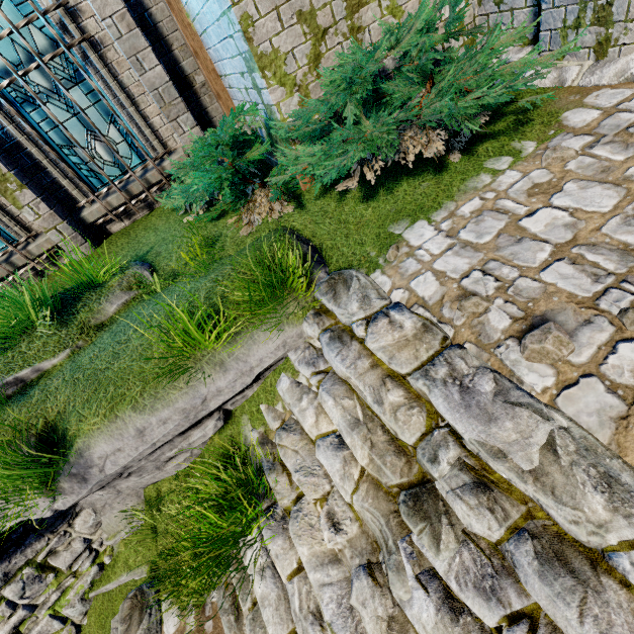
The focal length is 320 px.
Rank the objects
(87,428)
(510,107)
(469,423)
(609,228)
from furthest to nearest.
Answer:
(510,107)
(87,428)
(609,228)
(469,423)

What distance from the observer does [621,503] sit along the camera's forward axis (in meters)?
1.55

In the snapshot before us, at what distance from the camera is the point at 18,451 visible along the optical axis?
3426mm

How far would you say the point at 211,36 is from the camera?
4.64 metres

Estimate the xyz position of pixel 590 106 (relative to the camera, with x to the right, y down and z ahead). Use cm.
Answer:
(259, -199, 307)

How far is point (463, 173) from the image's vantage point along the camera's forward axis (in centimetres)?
339

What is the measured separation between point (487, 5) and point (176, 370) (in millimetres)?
5780

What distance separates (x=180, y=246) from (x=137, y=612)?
16.0 ft

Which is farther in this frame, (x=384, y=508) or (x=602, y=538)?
(x=384, y=508)

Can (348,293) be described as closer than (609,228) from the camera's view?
No

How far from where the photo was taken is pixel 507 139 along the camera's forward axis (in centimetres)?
337

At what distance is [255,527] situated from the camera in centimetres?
314

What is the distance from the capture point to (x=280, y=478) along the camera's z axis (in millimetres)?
3274

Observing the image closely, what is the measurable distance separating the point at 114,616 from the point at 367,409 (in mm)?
5052

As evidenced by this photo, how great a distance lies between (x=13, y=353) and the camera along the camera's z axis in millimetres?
4110

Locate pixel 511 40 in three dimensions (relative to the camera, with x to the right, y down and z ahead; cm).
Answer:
(193, -274, 321)

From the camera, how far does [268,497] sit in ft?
11.2

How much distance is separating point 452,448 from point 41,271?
8.05m

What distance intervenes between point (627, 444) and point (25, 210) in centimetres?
811

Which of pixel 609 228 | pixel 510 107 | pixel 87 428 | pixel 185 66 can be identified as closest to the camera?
pixel 609 228

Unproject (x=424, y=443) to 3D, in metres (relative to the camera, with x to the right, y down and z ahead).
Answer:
(0.74, 0.88, 2.25)

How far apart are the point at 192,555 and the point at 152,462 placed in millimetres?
1315

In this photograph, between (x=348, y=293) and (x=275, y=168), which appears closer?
(x=348, y=293)
